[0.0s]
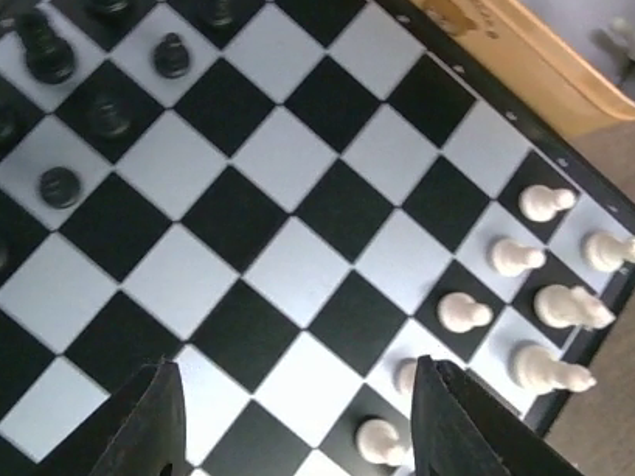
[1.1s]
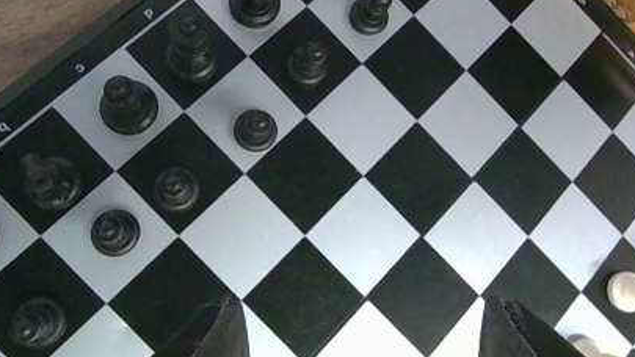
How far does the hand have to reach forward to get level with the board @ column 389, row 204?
Roughly 128 mm ahead of the tips.
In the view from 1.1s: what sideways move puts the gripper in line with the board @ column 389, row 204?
That's 10 mm to the right.
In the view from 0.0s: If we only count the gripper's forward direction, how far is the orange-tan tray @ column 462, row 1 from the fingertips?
Around 189 mm to go.
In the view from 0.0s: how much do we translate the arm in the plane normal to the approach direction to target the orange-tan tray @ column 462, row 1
Move 68 mm to the right and 31 mm up.
